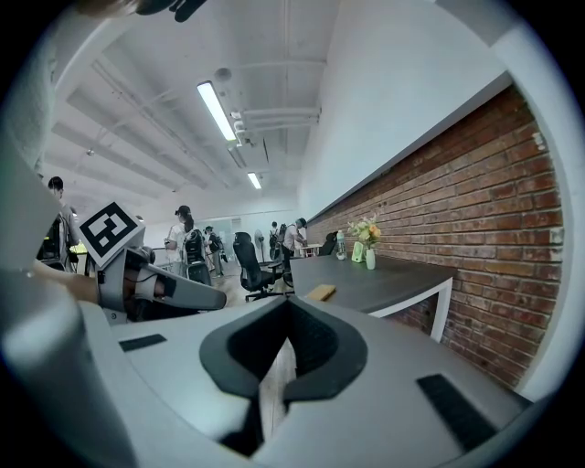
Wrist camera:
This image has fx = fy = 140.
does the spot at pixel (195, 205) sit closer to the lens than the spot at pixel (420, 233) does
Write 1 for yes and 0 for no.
0
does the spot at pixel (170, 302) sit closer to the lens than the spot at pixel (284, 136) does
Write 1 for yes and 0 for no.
1
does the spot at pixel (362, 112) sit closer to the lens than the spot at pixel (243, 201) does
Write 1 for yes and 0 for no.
1
